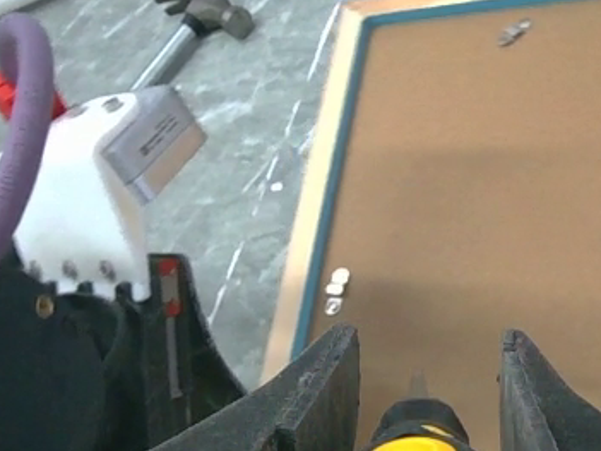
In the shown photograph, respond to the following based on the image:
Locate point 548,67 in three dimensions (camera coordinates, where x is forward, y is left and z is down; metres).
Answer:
(0.386, -0.133, -0.086)

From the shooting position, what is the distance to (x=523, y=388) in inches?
4.10

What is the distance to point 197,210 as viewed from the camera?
47.0 centimetres

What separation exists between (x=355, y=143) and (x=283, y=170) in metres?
0.05

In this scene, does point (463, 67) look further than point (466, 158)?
Yes

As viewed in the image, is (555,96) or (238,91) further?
(238,91)

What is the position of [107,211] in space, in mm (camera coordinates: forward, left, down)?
(257, 60, -4)

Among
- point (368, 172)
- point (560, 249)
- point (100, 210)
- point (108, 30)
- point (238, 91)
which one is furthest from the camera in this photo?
point (108, 30)

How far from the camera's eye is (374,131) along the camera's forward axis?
42.6 centimetres

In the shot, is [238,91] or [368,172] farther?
[238,91]

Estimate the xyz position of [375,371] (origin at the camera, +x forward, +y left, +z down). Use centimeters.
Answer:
(35.4, -3.6, 6.9)

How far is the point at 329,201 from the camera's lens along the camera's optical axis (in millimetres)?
419

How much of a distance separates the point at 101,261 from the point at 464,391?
0.16 metres

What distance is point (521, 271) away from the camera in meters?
0.34

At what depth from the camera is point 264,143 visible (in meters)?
0.47

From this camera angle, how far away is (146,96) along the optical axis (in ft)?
0.89

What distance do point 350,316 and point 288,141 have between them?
0.13 metres

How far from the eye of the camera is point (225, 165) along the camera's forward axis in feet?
1.57

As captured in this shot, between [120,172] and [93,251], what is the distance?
0.093 feet

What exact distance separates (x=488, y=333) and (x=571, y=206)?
74mm

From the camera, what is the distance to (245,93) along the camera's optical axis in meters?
0.50

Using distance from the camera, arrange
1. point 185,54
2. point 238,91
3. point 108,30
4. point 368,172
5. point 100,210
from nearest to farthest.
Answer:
point 100,210, point 368,172, point 238,91, point 185,54, point 108,30

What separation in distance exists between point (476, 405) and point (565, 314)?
0.187 feet
